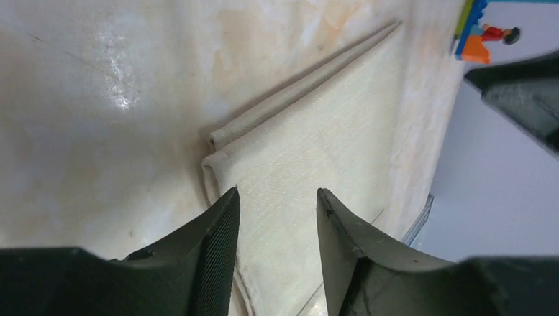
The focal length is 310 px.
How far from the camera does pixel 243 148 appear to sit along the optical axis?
184 mm

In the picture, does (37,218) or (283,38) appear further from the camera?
(283,38)

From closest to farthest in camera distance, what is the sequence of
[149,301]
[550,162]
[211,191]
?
[149,301] → [211,191] → [550,162]

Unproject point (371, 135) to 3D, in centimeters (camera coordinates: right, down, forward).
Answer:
(10.2, -2.5, 34.4)

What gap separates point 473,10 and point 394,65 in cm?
26.4

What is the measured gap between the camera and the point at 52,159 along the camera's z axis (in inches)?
4.30

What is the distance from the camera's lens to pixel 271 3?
167 mm

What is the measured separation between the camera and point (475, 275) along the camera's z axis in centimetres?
3.3

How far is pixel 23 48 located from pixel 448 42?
21.08 inches

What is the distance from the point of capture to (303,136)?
9.23 inches

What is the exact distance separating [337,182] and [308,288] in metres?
0.124

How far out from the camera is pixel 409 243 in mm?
756

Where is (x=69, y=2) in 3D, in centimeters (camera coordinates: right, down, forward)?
(-6.8, -5.0, 9.9)

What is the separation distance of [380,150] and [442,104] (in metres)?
0.282

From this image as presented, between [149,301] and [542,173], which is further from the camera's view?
[542,173]

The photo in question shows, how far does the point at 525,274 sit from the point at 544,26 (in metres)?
0.758

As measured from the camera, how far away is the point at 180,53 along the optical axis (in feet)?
0.441

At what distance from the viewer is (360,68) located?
10.71 inches

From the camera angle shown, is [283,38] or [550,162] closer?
[283,38]

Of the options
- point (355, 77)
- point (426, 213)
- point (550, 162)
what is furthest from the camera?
point (426, 213)

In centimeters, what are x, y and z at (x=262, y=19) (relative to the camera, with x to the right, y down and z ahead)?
(-0.9, -7.4, 16.6)

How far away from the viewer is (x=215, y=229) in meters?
0.094

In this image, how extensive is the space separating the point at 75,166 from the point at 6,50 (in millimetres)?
44
